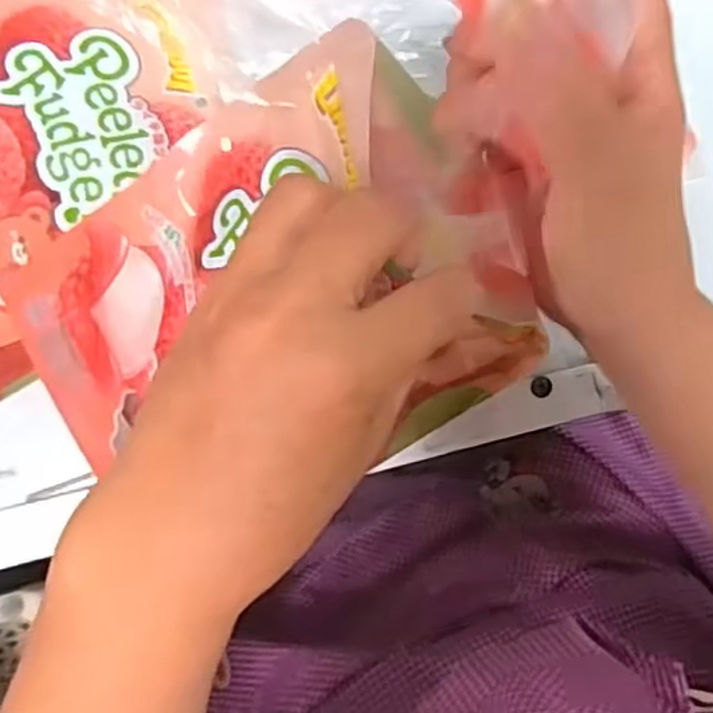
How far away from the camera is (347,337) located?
0.665 feet

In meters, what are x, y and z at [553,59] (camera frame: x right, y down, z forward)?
(0.051, -0.078, 0.187)

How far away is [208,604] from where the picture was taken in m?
0.230

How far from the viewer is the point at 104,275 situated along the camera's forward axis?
336mm

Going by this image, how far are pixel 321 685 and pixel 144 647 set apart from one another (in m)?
0.156

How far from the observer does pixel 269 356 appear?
20.3 centimetres

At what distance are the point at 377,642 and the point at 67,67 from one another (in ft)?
0.994

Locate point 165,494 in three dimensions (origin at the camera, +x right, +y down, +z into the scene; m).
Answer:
(-0.048, 0.036, 0.217)

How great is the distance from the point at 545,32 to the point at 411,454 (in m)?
0.213

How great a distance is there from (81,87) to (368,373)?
0.244 metres

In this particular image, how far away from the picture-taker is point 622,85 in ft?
0.647

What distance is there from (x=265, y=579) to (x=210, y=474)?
3.9 cm

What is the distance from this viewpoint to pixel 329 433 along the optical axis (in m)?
0.207

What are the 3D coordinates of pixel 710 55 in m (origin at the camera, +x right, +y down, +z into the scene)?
(0.183, -0.156, 0.355)

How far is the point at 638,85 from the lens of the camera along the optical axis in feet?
0.662

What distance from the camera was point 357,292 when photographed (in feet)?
0.700

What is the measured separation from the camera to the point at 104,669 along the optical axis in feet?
0.770

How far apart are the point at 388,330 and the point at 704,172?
236 millimetres
